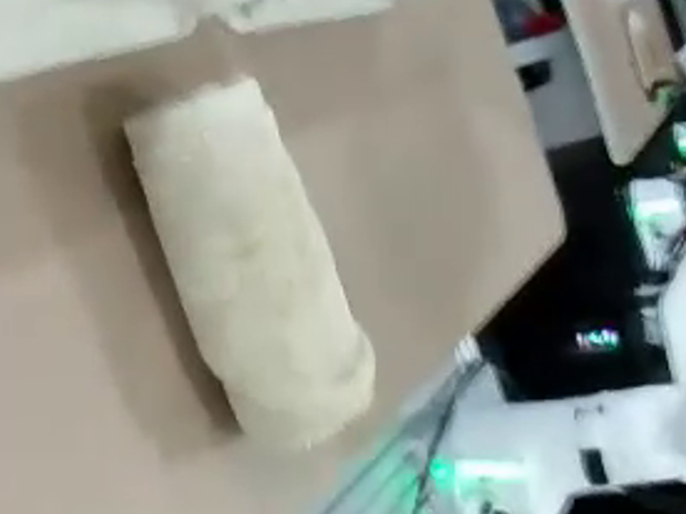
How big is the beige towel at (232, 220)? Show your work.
Actual size ≈ 20.3 cm
Edge pixels: (182, 99), (324, 441)
Size in pixels = √((324 − 182)² + (441 − 99)²) = 370 px
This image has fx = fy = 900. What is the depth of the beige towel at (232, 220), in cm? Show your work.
Distance from the camera = focal length × actual size ÷ size in pixels = 900 × 20.3 ÷ 370 = 49.4 cm
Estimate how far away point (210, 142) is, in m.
0.466
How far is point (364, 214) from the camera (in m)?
0.708
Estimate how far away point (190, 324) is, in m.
0.529
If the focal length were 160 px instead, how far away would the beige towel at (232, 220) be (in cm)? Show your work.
Distance from the camera = focal length × actual size ÷ size in pixels = 160 × 20.3 ÷ 370 = 8.8 cm
